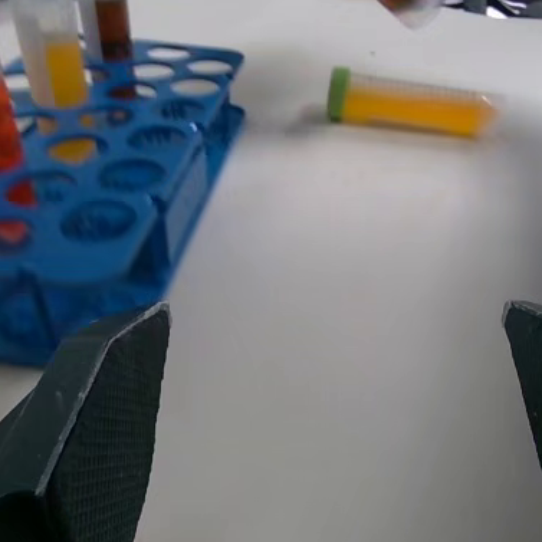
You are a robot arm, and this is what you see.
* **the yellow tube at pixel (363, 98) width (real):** 29 mm.
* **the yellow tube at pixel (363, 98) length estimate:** 114 mm.
